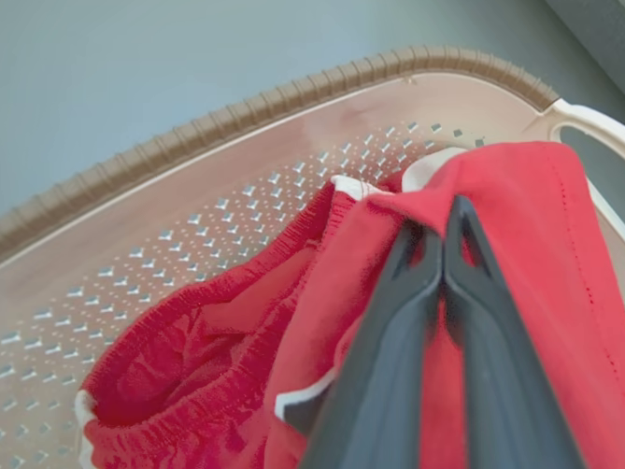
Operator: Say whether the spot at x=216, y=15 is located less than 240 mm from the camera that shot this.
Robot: no
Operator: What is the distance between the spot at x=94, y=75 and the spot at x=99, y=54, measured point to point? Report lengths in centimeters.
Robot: Somewhere around 1.5 cm.
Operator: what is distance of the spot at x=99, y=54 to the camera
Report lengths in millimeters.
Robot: 314 mm, roughly.
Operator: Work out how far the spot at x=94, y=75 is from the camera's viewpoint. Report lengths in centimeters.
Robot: Looks like 31.0 cm.
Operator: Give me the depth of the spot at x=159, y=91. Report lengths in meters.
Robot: Estimated at 0.312 m.
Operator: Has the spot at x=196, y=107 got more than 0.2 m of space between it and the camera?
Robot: yes
